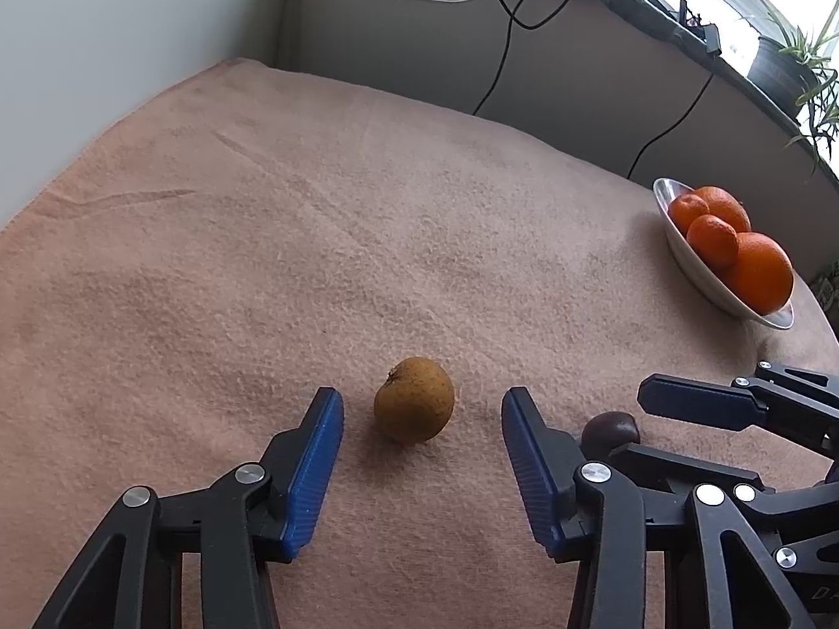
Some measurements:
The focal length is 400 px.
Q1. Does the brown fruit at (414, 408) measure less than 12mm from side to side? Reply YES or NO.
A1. NO

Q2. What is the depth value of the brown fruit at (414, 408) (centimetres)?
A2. About 12cm

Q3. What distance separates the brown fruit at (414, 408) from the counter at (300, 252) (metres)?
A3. About 0.09m

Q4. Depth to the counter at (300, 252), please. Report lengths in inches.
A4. About 7in

